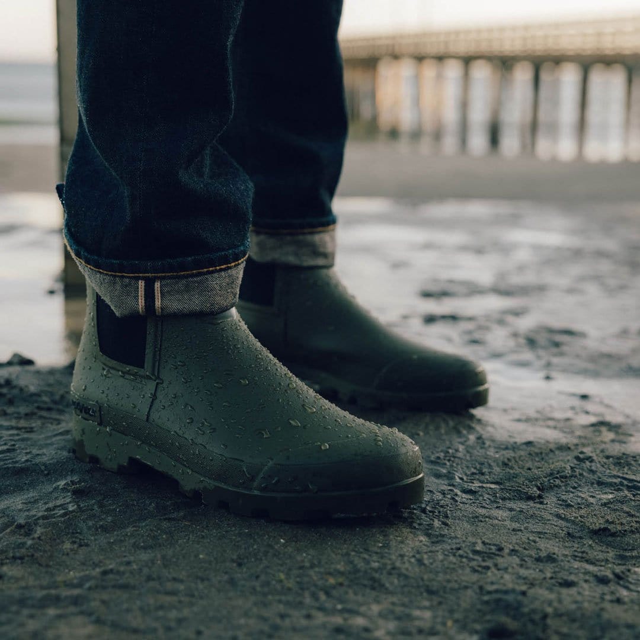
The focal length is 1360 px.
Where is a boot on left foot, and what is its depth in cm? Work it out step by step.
Pixel: (351, 344)
Edges: (241, 288), (479, 406)
Size in pixels = sqrt((479 - 241)^2 + (406 - 288)^2) = 266 px
Actual size ≈ 26.3 cm
Distance = focal length * actual size / size in pixels = 1360 * 26.3 / 266 = 134.5 cm
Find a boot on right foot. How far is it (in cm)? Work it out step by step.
Pixel: (228, 421)
Edges: (77, 360), (420, 498)
Size in pixels = sqrt((420 - 77)^2 + (498 - 360)^2) = 370 px
Actual size ≈ 29.3 cm
Distance = focal length * actual size / size in pixels = 1360 * 29.3 / 370 = 107.7 cm
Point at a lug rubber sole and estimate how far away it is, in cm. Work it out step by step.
Pixel: (228, 496)
Edges: (72, 448), (420, 502)
Size in pixels = sqrt((420 - 72)^2 + (502 - 448)^2) = 352 px
Actual size ≈ 27.1 cm
Distance = focal length * actual size / size in pixels = 1360 * 27.1 / 352 = 104.7 cm
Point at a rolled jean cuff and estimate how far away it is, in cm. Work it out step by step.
Pixel: (167, 290)
Edges: (91, 286), (237, 291)
Size in pixels = sqrt((237 - 91)^2 + (291 - 286)^2) = 146 px
Actual size ≈ 11.7 cm
Distance = focal length * actual size / size in pixels = 1360 * 11.7 / 146 = 109.0 cm
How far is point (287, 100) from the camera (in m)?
1.338
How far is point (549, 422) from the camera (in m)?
1.308
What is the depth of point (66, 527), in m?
1.006
